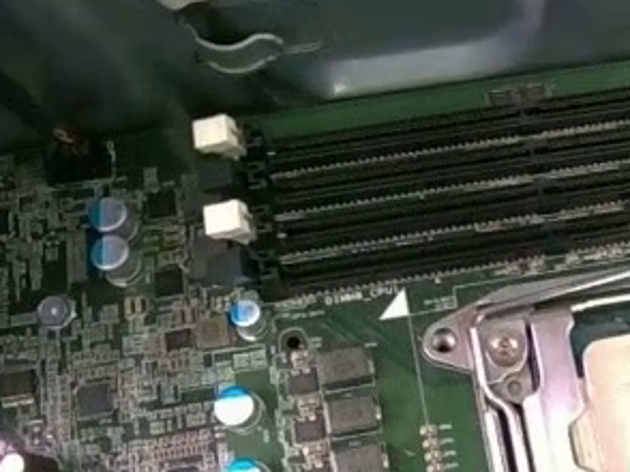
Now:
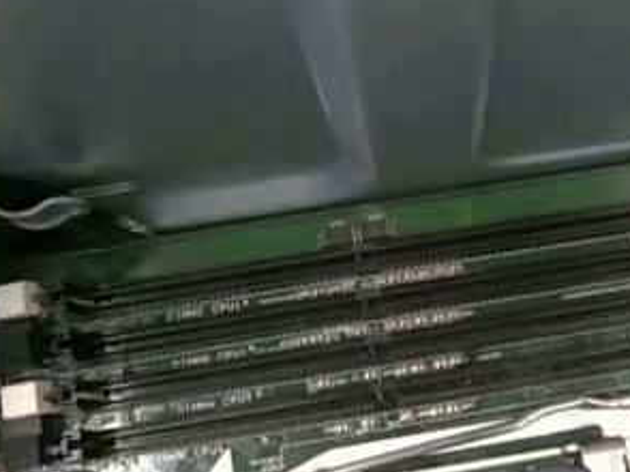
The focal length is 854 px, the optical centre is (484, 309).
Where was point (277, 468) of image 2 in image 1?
[451, 307]
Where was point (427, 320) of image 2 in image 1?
[589, 169]
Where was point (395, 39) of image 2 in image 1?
out of view
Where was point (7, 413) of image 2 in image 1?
[212, 229]
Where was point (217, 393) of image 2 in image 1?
[392, 238]
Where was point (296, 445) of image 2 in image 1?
[468, 285]
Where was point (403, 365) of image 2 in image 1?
[568, 212]
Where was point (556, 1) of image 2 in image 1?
out of view
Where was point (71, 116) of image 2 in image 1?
out of view
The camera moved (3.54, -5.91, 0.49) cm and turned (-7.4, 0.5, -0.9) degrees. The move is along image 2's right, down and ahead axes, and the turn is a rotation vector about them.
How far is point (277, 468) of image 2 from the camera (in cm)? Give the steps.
Match in image 1: (451, 307)
Lens distortion: small
Corrected for the turn = (451, 307) rotated by (7.4, -0.5, 0.9) degrees = (444, 195)
Disparity in y = 195 − 468 = -273 px
Pixels from centre = 195 − 309 = -114 px
Depth = (focal length × move down − pixels from centre × move ahead) ÷ disparity = (854 × (-5.91) − (-114) × 0.49) ÷ (-273) = (-5047.14 − (-55.86)) ÷ (-273) = -4991.28 ÷ (-273) = 18.3 cm
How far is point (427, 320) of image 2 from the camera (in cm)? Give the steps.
Match in image 1: (589, 169)
Lens distortion: small
Corrected for the turn = (589, 169) rotated by (7.4, -0.5, 0.9) degrees = (588, 55)
Disparity in y = 55 − 320 = -265 px
Pixels from centre = 55 − 309 = -254 px
Depth = (focal length × move down − pixels from centre × move ahead) ÷ disparity = (854 × (-5.91) − (-254) × 0.49) ÷ (-265) = (-5047.14 − (-124.46)) ÷ (-265) = -4922.68 ÷ (-265) = 18.6 cm
